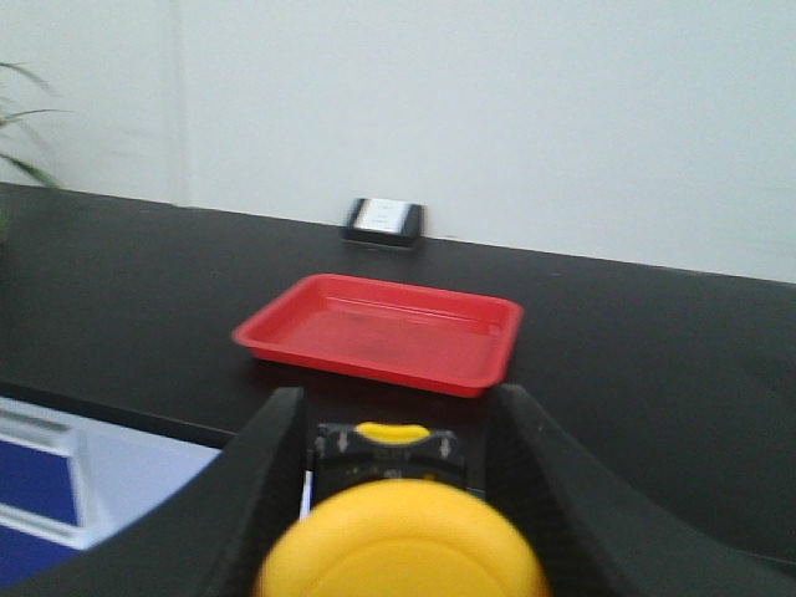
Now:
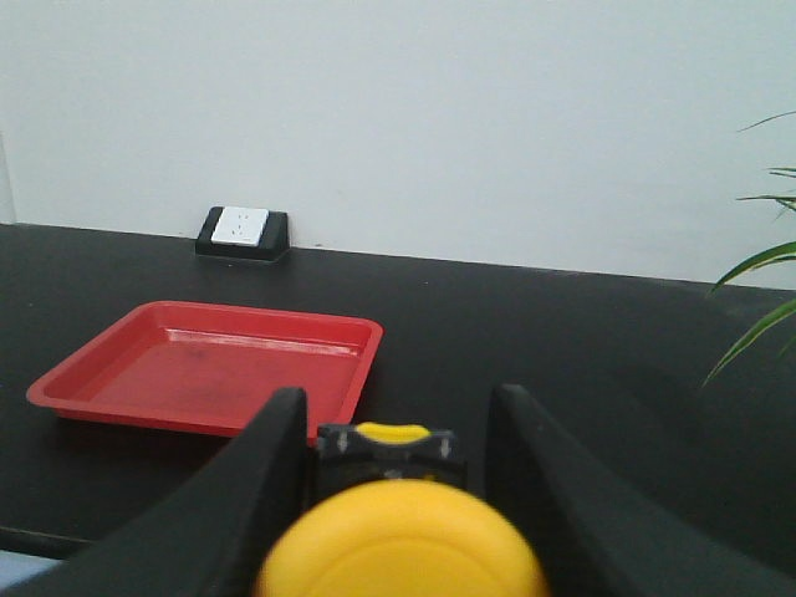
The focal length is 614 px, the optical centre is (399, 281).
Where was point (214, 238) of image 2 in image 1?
[360, 225]
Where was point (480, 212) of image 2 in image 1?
[609, 210]
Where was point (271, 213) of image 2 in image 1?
[410, 205]
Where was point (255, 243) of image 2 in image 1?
[395, 231]
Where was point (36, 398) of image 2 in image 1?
[240, 340]
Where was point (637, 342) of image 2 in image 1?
[768, 338]
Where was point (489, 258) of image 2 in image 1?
[615, 255]
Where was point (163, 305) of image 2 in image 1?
[326, 277]
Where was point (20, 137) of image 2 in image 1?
[200, 133]
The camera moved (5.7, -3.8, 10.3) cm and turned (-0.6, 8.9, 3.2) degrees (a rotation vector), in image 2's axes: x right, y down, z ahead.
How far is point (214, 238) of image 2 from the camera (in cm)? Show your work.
Match in image 1: (360, 225)
Lens distortion: small
Corrected for the turn = (360, 225) rotated by (0.6, -8.9, -3.2) degrees = (259, 222)
Parallax in x = 259 − 214 = 45 px
Pixels from centre = 259 − 399 = -140 px
Depth = (focal length × move right − pixels from centre × move ahead) / parallax = (614 × 5.7 − (-140) × 10.3) / 45 = (3499.8 − (-1442)) / 45 = 4941.8 / 45 = 109.8 cm
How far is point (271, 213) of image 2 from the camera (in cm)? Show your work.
Match in image 1: (410, 205)
Lens distortion: small
Corrected for the turn = (410, 205) rotated by (0.6, -8.9, -3.2) degrees = (310, 200)
Parallax in x = 310 − 271 = 39 px
Pixels from centre = 310 − 399 = -89 px
Depth = (focal length × move right − pixels from centre × move ahead) / parallax = (614 × 5.7 − (-89) × 10.3) / 39 = (3499.8 − (-916.7)) / 39 = 4416.5 / 39 = 113.2 cm
